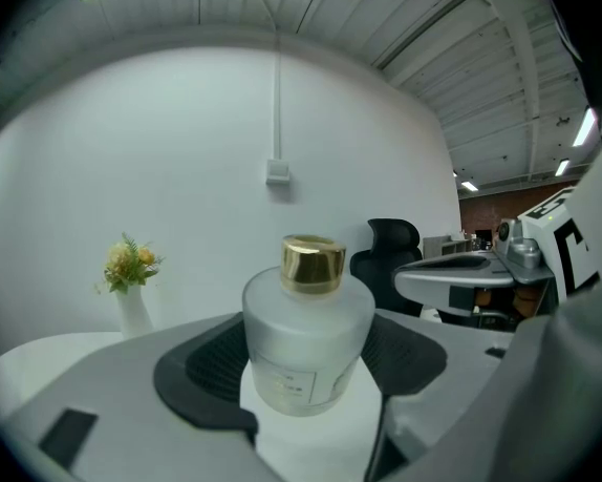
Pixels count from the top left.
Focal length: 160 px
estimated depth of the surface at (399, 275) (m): 0.13
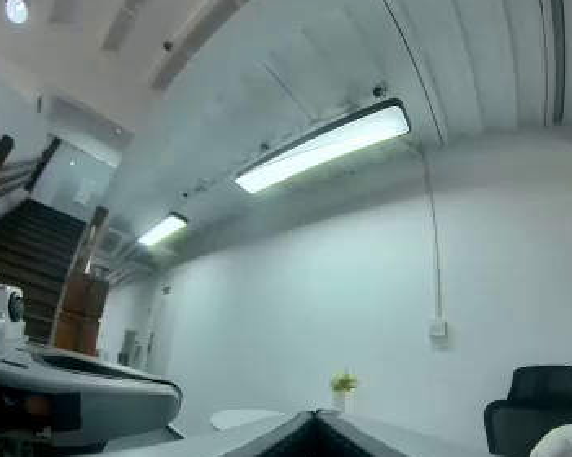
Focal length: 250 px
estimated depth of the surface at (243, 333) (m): 1.90
